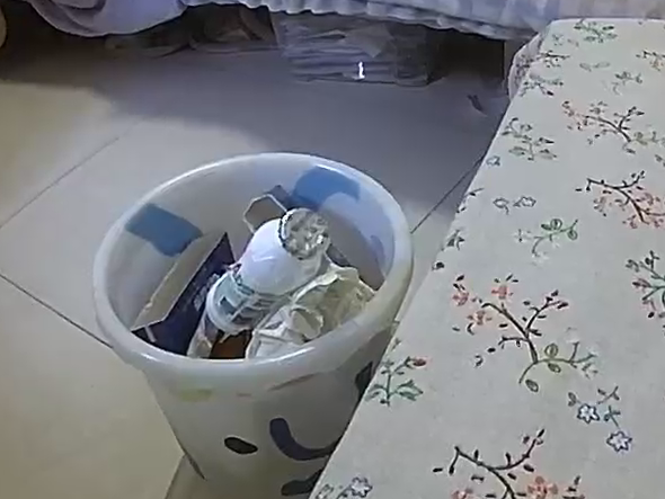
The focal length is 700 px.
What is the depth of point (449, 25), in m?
0.757
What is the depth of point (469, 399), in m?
0.292
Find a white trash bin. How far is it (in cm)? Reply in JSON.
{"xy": [258, 429], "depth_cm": 37.6}
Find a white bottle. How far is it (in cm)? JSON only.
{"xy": [283, 251], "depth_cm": 32.3}
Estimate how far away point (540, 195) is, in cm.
38.9
